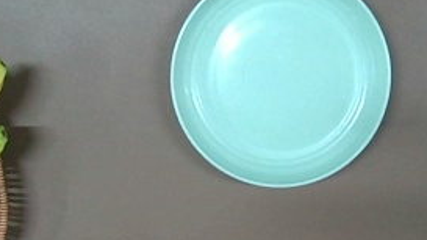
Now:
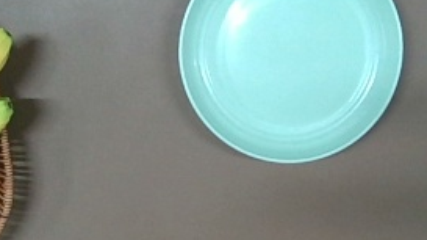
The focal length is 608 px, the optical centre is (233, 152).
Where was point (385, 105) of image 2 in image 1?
[375, 129]
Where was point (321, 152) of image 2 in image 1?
[313, 176]
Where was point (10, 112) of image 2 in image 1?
[4, 140]
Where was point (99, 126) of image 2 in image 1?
[92, 153]
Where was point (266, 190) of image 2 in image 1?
[259, 214]
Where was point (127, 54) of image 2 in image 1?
[120, 81]
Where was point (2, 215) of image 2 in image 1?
out of view
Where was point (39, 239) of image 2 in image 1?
out of view
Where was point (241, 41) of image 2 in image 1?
[232, 68]
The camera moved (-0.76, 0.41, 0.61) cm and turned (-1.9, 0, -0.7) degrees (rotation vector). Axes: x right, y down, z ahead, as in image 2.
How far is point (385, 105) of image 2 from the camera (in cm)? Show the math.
In image 1: (375, 129)
Lens distortion: small
Corrected for the turn = (375, 129) rotated by (1.9, 0, 0.7) degrees = (376, 111)
Disparity in x = 376 − 385 = -9 px, too small to triangulate
Estimated depth ≈ 54.3 cm
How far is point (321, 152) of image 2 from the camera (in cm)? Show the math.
In image 1: (313, 176)
Lens distortion: small
Corrected for the turn = (313, 176) rotated by (1.9, 0, 0.7) degrees = (313, 157)
Disparity in x = 313 − 321 = -8 px, too small to triangulate
Estimated depth ≈ 55.9 cm
